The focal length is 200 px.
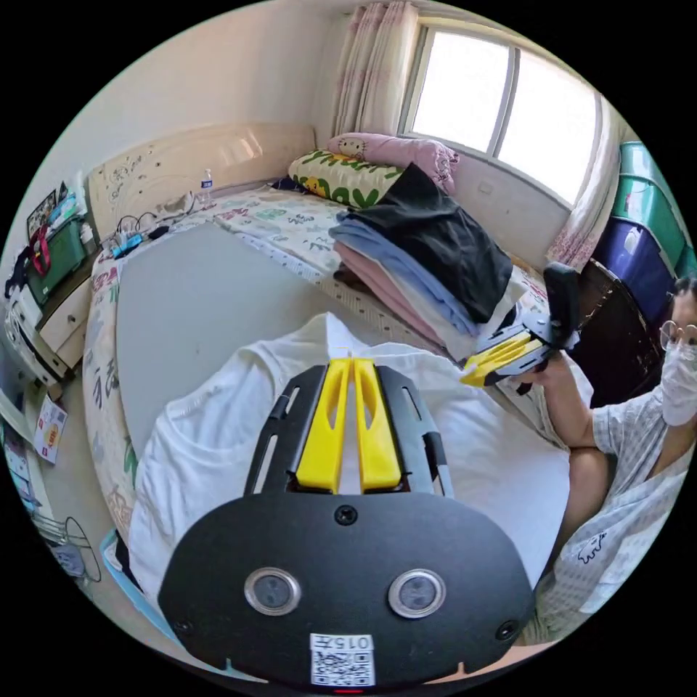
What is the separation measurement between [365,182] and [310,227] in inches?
20.29

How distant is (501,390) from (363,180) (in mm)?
1136

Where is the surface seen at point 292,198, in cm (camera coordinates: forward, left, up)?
(95.7, 34.6, 91.7)

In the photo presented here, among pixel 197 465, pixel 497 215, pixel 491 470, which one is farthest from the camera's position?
pixel 497 215

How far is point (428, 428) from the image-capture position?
0.077 meters

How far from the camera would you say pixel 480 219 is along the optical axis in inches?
41.83

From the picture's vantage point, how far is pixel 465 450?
24.0 centimetres

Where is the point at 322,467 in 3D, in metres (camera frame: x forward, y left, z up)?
(0.063, 0.010, -0.038)

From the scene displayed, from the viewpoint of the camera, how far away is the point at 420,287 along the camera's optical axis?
1.169ft

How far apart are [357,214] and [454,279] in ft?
0.678

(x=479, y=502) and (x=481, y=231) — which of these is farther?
(x=481, y=231)

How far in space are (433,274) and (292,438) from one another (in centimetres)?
35.1

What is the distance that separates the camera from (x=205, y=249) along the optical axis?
50.1 cm

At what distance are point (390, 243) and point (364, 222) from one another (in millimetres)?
63

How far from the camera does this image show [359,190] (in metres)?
0.860

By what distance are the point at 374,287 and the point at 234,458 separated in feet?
1.216

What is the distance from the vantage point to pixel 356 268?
39.8cm

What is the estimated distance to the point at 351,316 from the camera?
14.90 inches

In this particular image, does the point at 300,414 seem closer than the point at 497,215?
Yes

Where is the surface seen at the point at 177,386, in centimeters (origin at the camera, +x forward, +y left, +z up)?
(24.1, 26.7, -4.8)

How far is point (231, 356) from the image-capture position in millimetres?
289

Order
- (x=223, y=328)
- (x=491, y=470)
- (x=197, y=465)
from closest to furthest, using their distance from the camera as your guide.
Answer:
(x=197, y=465), (x=491, y=470), (x=223, y=328)

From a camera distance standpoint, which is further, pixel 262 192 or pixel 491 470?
pixel 262 192
